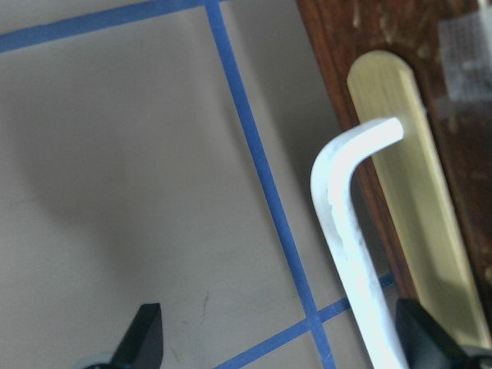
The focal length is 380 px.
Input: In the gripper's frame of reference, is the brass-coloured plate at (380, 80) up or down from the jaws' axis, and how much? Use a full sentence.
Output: The gripper's vertical error to the brass-coloured plate, expressed in its own frame, is 90 millimetres up.
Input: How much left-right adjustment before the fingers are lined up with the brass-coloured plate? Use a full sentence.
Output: Compared with the fingertips, the brass-coloured plate sits off to the side by 29 millimetres to the right.
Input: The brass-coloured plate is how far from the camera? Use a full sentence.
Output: The camera is separated from the brass-coloured plate by 116 millimetres.
